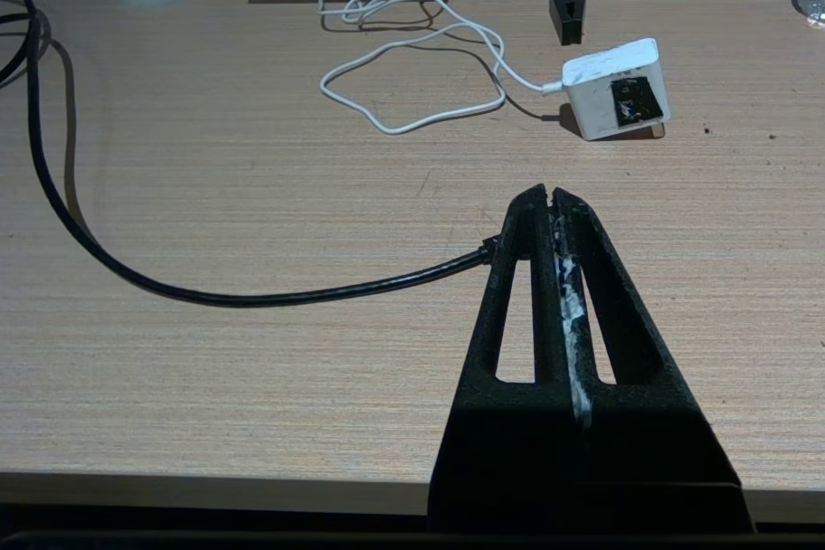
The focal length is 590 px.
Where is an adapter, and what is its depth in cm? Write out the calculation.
Location: (611, 78)
Opposite edges: (570, 101), (663, 78)
Span in the image = sqrt((663 - 570)^2 + (101 - 78)^2) = 96 px
Actual span: about 5.8 cm
Depth = focal length * actual span / span in the image = 590 * 5.8 / 96 = 35.6 cm
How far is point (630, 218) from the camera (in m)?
0.34
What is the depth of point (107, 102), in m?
0.44
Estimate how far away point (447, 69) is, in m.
0.46
